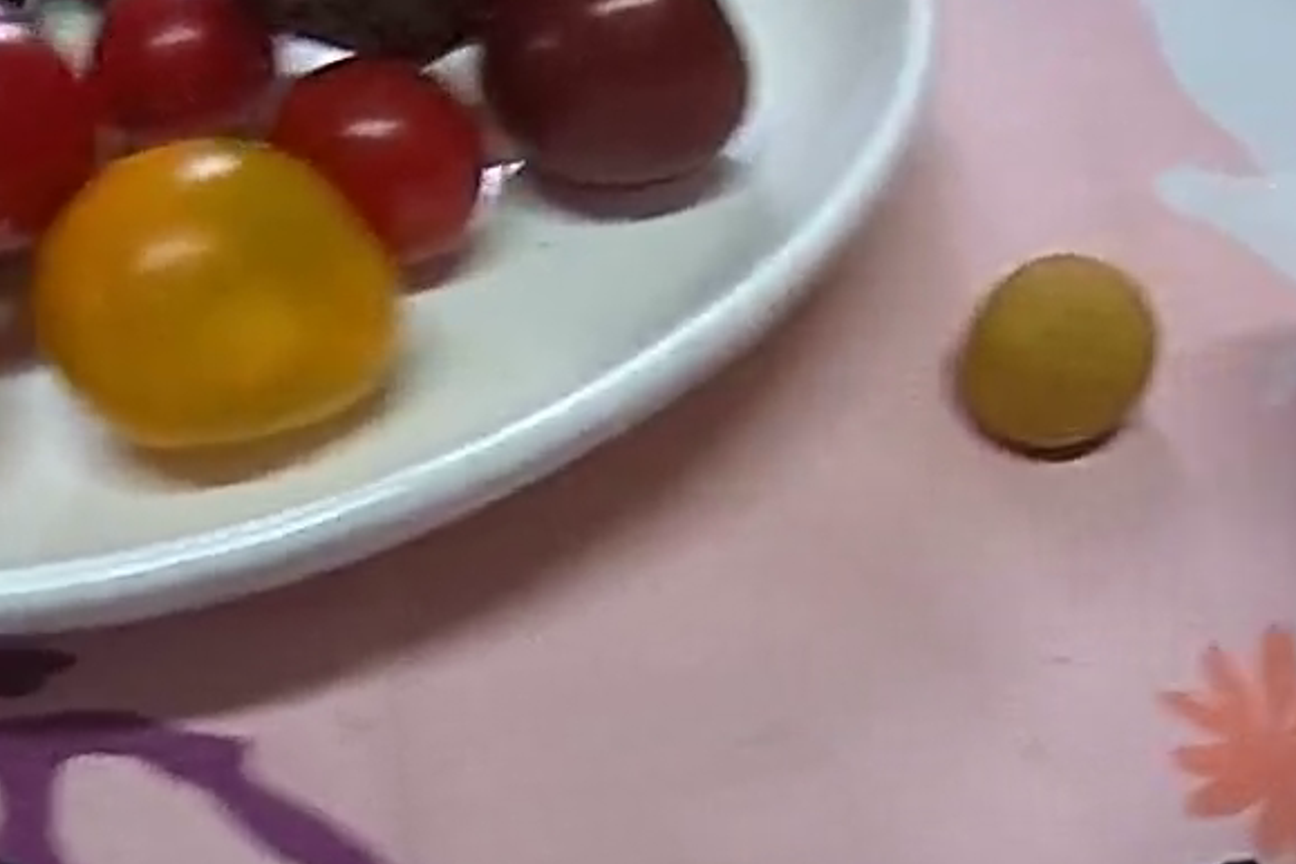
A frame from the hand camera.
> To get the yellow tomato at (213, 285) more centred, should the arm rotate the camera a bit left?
Yes.
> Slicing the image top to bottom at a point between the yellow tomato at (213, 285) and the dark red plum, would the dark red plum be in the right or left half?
Right.
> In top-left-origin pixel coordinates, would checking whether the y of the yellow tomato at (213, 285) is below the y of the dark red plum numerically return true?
No.
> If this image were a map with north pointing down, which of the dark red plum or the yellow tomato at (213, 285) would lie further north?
The yellow tomato.
